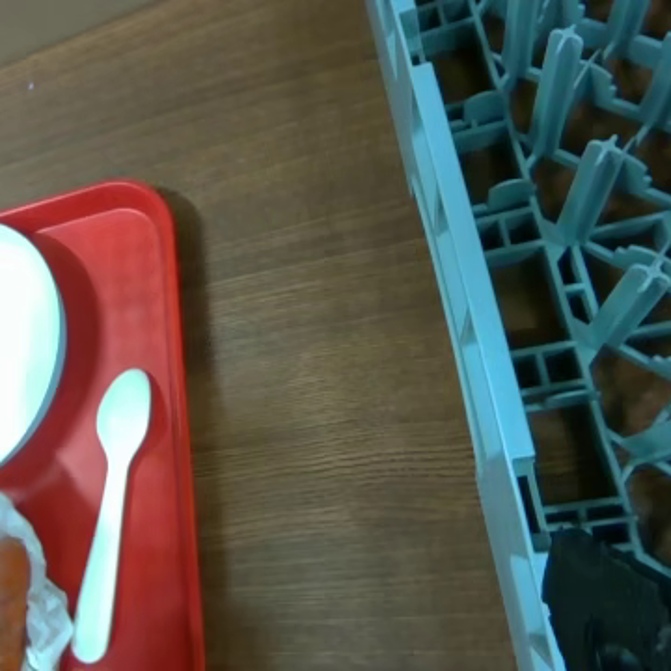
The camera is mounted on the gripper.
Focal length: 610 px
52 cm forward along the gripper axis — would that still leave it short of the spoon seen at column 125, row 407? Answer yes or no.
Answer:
no
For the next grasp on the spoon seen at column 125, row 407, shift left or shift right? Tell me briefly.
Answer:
The spoon seen at column 125, row 407 is positioned to the gripper's left.
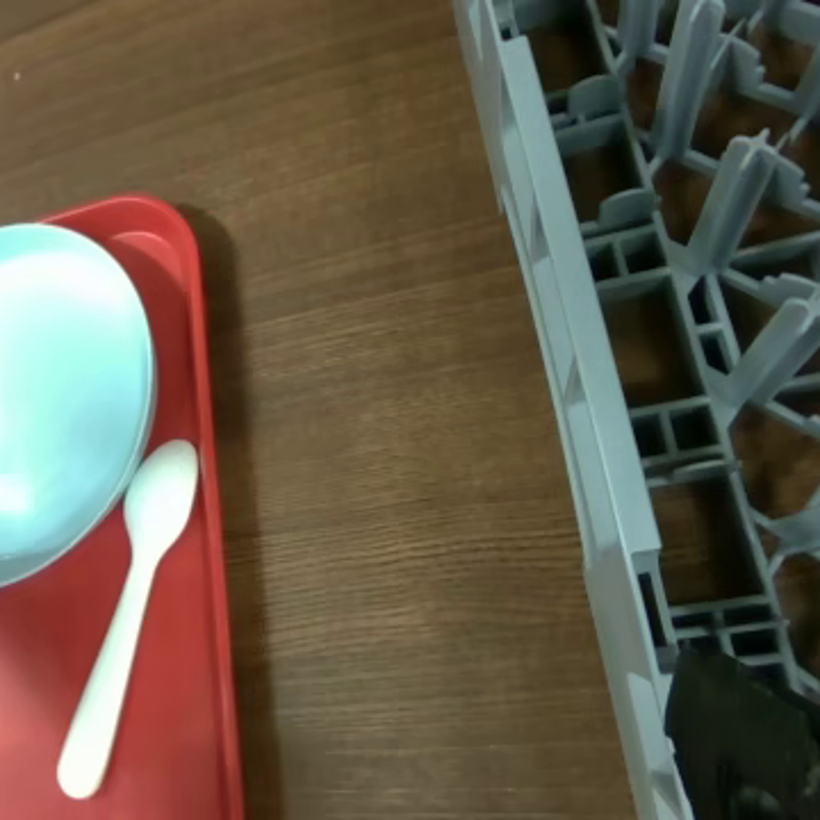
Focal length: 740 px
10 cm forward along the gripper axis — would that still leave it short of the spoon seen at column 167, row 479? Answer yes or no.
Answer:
yes
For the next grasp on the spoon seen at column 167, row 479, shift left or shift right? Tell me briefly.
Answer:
The spoon seen at column 167, row 479 is positioned to the gripper's left.
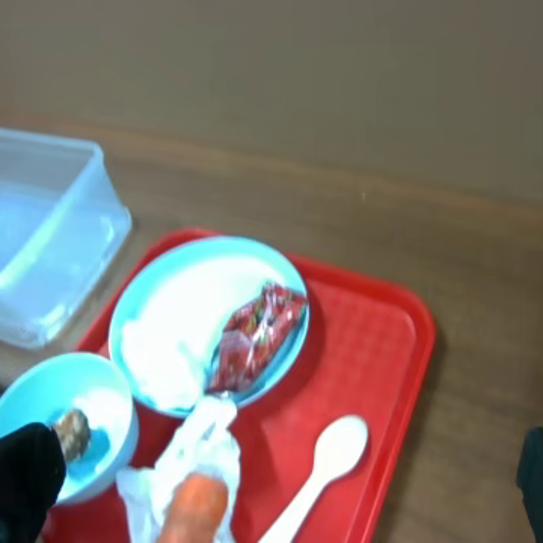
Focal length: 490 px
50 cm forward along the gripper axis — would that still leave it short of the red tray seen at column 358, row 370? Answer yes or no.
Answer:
no
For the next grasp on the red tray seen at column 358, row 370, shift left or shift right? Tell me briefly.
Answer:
The red tray seen at column 358, row 370 is positioned to the gripper's right.
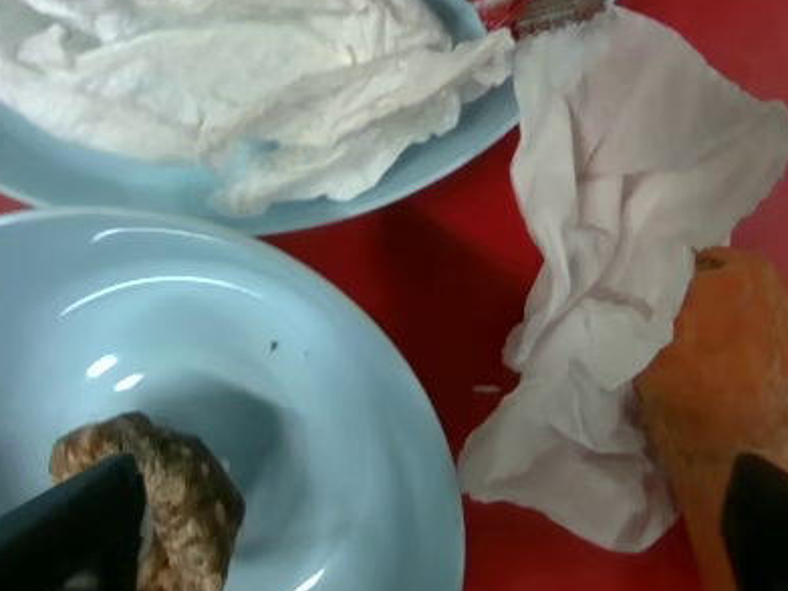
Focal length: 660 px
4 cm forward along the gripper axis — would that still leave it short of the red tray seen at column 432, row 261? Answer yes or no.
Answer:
yes
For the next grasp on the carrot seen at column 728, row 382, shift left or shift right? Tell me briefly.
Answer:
The carrot seen at column 728, row 382 is positioned to the gripper's right.
